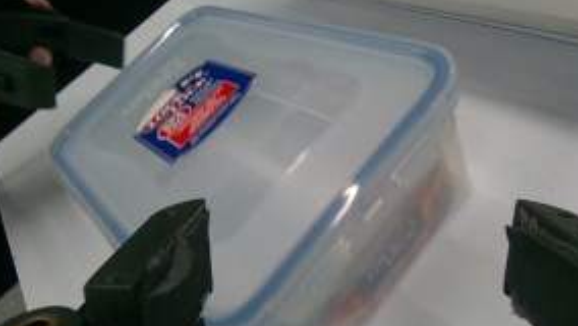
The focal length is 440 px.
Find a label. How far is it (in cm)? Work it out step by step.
Position in the image: (192, 109)
Endpoints: (150, 150), (232, 68)
Apparent size = sqrt((232 - 150)^2 + (150 - 68)^2) = 116 px
Actual size: about 5.2 cm
Distance = focal length * actual size / apparent size = 440 * 5.2 / 116 = 19.7 cm
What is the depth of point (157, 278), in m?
0.072
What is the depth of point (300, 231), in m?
0.136
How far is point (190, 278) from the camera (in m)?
0.082
